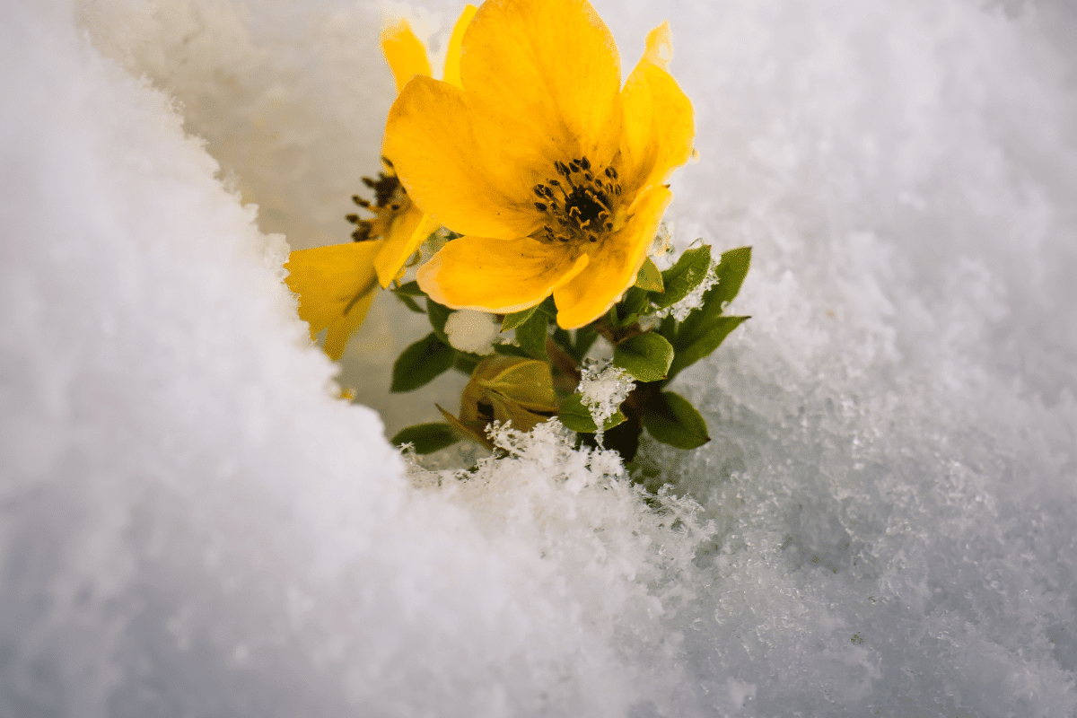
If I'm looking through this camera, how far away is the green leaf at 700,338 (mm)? 78
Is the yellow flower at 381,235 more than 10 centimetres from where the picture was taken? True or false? False
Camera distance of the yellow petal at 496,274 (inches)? 2.7
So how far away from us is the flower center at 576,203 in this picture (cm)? 6.9
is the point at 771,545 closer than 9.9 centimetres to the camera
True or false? True
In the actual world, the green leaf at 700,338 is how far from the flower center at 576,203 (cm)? 1.7
